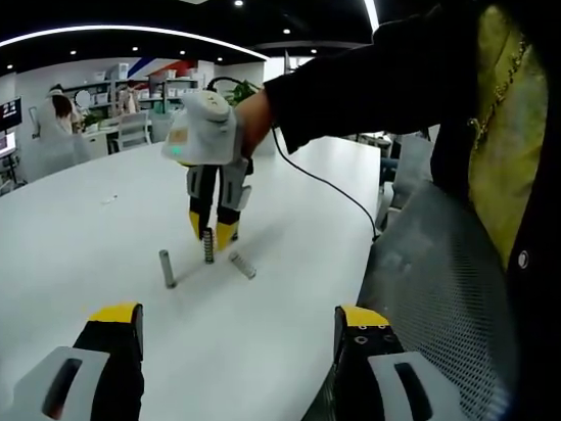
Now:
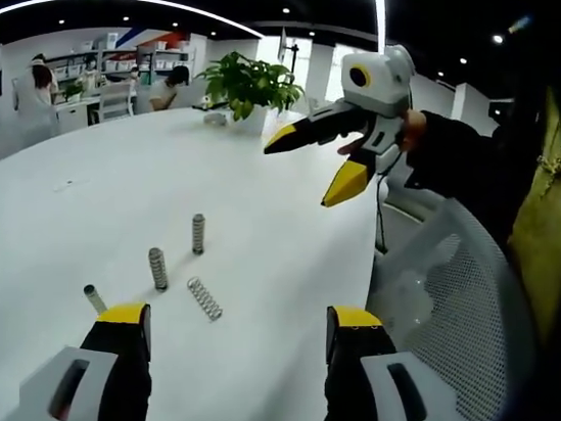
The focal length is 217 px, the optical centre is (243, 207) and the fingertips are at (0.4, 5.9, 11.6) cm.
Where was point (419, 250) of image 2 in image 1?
[399, 235]
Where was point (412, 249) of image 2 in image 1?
[392, 234]
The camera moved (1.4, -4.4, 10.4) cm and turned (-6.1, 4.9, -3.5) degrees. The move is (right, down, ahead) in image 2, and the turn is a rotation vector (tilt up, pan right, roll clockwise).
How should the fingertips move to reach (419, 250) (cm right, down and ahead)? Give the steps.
Match in image 1: (399, 235)
Lens distortion: too large to triangulate
Depth by eye ≈ 21.9 cm
Right of the camera ≈ 24.1 cm
Down from the camera ≈ 5.9 cm
Offset = (right, down, depth) - fingertips = (24.1, 5.9, 21.9) - (0.4, 5.9, 11.6) = (23.7, 0.0, 10.3) cm
Between the fingers? no
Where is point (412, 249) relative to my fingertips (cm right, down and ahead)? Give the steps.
Match in image 1: (392, 234)
Lens distortion: too large to triangulate
Depth by eye ≈ 23.3 cm
Right of the camera ≈ 23.9 cm
Down from the camera ≈ 5.9 cm
Offset = (right, down, depth) - fingertips = (23.9, 5.9, 23.3) - (0.4, 5.9, 11.6) = (23.5, 0.0, 11.7) cm
Between the fingers? no
